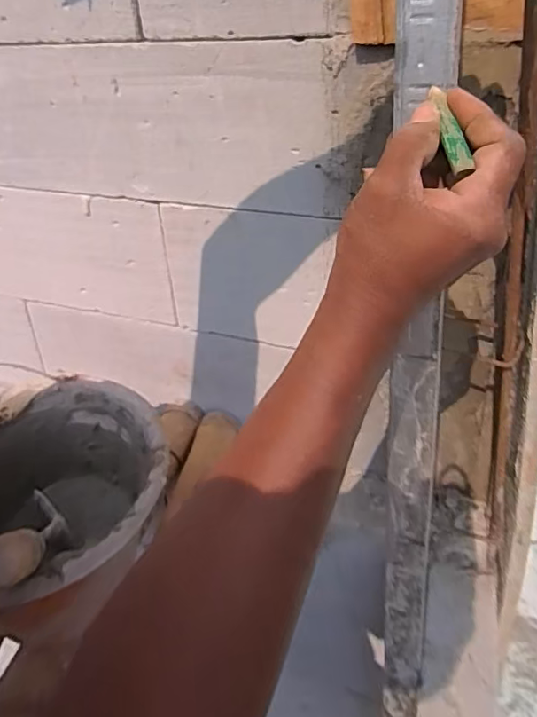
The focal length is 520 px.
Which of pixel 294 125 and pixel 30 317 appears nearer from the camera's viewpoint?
pixel 294 125

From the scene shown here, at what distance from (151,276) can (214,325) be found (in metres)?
0.116

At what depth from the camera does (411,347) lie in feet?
1.276

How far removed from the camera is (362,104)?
0.481 meters

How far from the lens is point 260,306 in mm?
694

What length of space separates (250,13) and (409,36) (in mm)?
291

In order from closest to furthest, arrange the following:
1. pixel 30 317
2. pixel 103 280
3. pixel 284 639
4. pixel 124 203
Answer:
pixel 284 639 → pixel 124 203 → pixel 103 280 → pixel 30 317

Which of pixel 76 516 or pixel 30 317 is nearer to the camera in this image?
pixel 76 516

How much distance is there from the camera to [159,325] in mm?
801

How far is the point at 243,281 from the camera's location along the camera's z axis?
686 millimetres

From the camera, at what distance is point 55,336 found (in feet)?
2.942

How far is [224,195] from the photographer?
0.610 m

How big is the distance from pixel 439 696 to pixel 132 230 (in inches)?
24.23

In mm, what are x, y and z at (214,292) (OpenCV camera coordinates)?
(-75, -102, 722)

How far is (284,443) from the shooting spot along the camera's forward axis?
0.879 ft

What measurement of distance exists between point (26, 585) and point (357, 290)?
1.307ft

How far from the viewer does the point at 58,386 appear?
65.9cm

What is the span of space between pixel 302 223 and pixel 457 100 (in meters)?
0.359

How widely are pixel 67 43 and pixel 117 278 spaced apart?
0.337 meters

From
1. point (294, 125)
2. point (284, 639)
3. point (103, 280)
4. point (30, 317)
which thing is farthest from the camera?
point (30, 317)

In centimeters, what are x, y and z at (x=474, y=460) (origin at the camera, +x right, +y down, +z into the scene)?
(26.5, 11.2, 72.7)

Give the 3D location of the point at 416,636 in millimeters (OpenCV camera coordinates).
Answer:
(145, 247, 602)

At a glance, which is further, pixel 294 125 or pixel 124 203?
pixel 124 203
